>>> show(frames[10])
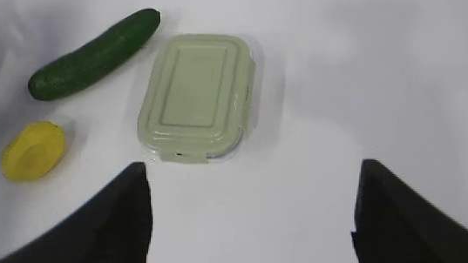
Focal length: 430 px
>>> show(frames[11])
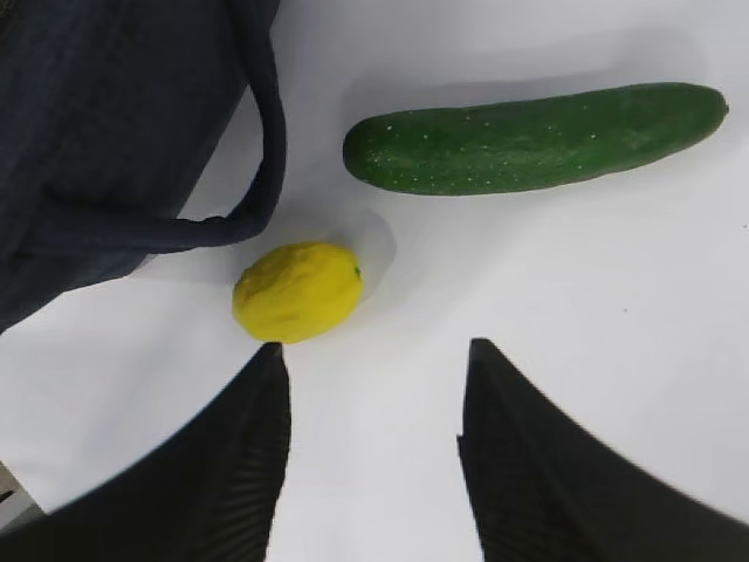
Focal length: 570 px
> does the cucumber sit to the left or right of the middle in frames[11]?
right
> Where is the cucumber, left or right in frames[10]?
left
